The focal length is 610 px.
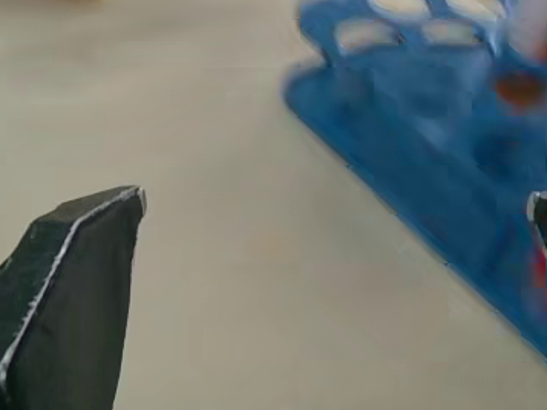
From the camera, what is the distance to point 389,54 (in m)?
0.24

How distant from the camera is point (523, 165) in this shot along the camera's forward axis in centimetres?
21.4

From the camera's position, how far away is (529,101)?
0.749 ft

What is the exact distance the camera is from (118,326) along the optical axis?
0.293 feet

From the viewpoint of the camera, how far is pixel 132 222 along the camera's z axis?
0.320 ft

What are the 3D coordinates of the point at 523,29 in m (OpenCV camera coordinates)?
(0.096, -0.067, 0.223)

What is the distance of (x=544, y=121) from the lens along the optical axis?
0.22m

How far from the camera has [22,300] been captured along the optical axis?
6.5 centimetres

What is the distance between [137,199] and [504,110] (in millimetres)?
170

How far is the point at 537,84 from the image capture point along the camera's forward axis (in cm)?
22.8

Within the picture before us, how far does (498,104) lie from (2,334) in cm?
20.6

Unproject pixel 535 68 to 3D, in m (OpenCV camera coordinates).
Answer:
(0.102, -0.053, 0.227)

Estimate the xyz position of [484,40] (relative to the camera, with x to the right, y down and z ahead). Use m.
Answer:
(0.088, -0.069, 0.245)

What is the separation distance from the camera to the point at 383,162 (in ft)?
0.76
